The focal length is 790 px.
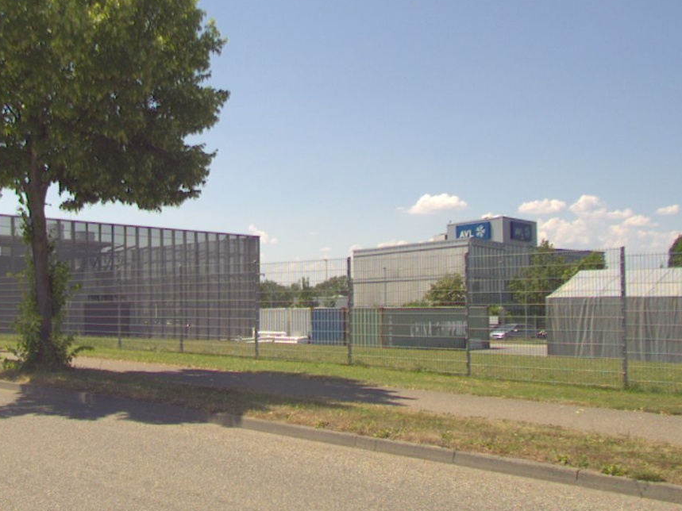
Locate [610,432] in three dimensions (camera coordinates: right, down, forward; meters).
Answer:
(2.65, 1.75, 8.69)

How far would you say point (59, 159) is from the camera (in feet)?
39.9

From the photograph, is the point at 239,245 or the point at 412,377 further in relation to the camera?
the point at 239,245

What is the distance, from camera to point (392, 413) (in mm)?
9042

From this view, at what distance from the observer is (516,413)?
32.8 ft

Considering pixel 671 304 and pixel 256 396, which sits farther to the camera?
pixel 671 304

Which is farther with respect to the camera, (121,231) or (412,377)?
(121,231)

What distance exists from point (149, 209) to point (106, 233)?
46.7m

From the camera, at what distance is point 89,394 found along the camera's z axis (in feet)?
34.3

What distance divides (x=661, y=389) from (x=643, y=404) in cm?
276

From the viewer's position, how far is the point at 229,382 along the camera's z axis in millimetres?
12979

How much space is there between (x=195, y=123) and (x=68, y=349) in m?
4.22

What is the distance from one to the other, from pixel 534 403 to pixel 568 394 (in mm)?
1277

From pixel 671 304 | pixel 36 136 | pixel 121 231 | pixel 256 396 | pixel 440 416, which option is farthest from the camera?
pixel 121 231

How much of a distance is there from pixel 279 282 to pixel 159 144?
5342 millimetres

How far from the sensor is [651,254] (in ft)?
41.2

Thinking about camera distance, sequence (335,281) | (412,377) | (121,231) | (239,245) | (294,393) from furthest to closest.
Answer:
(239,245), (121,231), (335,281), (412,377), (294,393)

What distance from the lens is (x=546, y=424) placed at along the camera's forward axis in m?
9.15

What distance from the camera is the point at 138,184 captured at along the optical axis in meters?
11.9

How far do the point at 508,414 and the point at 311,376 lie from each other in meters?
4.89

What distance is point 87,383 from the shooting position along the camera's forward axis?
1131cm

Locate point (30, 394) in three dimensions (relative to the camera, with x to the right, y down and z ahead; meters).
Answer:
(-4.53, 2.00, 10.98)

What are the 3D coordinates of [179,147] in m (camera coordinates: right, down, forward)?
(-2.62, -1.72, 12.71)
